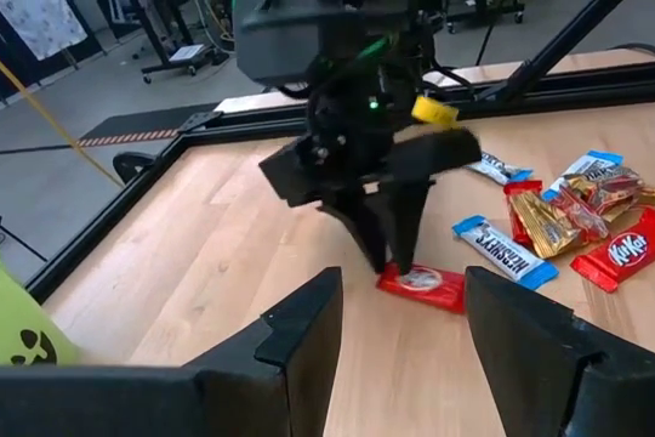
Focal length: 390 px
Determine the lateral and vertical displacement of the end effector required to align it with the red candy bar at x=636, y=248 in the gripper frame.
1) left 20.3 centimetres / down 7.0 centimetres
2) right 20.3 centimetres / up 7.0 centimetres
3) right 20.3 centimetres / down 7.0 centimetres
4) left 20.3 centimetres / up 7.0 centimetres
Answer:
3)
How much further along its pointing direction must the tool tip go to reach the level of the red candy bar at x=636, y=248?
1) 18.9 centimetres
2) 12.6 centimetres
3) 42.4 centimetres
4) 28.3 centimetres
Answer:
1)
